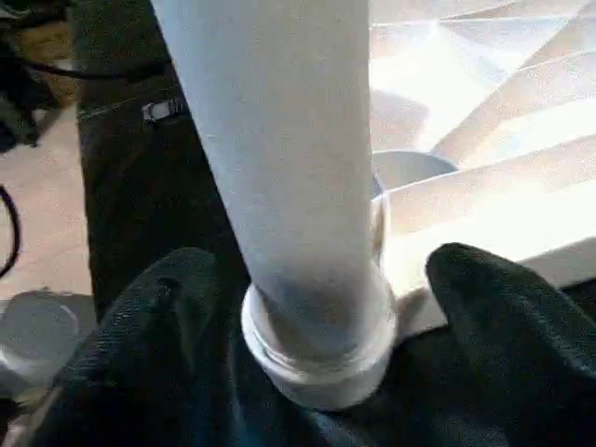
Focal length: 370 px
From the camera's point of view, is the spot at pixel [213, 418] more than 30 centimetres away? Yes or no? no
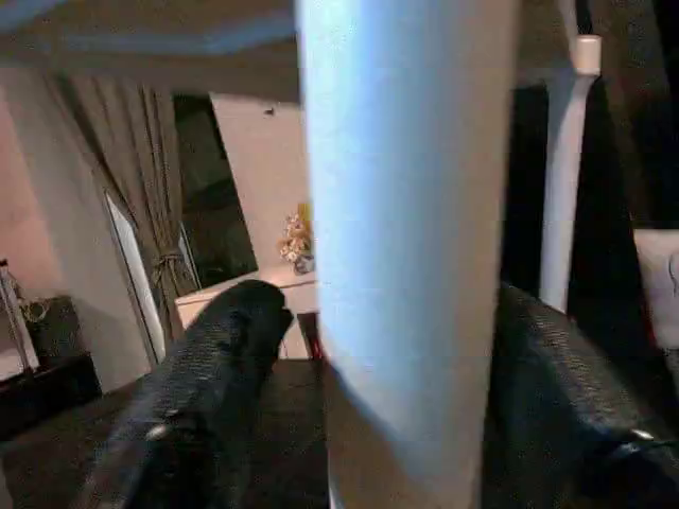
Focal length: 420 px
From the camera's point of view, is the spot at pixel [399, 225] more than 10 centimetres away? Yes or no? no
